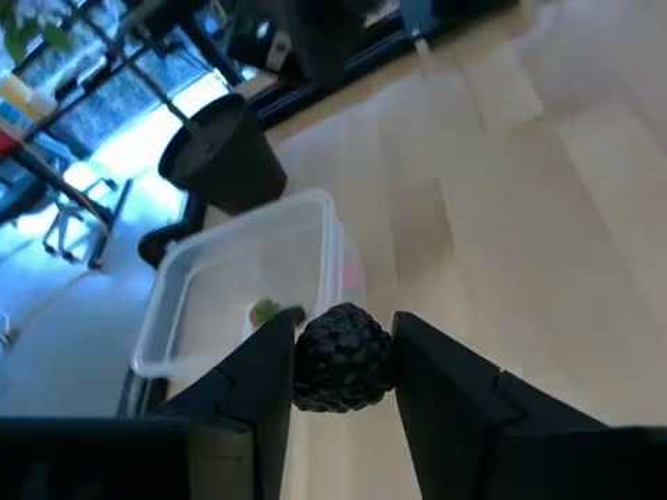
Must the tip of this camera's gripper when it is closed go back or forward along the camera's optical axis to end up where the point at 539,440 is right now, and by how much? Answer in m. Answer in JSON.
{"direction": "back", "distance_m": 0.059}

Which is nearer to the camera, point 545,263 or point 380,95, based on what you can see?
point 545,263

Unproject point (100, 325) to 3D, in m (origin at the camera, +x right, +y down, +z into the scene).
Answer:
(-1.162, 0.378, 2.160)

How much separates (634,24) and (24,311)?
333.8 centimetres

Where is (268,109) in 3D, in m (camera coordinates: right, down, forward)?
(-0.088, -0.189, 0.602)

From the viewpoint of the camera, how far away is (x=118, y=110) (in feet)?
9.755

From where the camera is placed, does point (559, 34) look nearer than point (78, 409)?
Yes

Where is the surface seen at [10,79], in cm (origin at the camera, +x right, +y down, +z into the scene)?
(-135.3, -71.4, 178.9)

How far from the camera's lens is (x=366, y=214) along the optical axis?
0.417m

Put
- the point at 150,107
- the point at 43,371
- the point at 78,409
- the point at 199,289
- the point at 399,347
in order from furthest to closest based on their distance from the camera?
the point at 150,107 → the point at 43,371 → the point at 78,409 → the point at 199,289 → the point at 399,347

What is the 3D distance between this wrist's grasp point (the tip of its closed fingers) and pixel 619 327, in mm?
218

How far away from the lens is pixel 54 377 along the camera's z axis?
212.2cm

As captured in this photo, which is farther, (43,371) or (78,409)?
(43,371)

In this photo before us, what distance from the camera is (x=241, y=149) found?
1.440 ft

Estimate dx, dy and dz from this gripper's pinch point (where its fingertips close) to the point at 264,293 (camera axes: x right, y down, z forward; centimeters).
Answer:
(-6.7, 2.0, 30.4)

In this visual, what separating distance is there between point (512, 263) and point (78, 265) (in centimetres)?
295.9

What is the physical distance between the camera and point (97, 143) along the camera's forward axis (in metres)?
3.116

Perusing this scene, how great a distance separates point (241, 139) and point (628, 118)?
31.9cm

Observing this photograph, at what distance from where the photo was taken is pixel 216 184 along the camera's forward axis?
1.458 ft

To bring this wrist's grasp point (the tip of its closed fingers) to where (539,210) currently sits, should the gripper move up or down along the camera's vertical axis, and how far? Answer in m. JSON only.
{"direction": "up", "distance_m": 0.048}

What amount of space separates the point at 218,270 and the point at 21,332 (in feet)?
9.544

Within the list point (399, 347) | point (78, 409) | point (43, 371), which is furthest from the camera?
point (43, 371)

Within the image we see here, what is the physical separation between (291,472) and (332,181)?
0.281 m

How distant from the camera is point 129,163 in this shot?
3.093 m

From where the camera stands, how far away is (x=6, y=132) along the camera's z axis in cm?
188.1

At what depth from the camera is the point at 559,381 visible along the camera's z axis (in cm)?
25.9

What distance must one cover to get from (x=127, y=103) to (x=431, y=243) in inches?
123.31
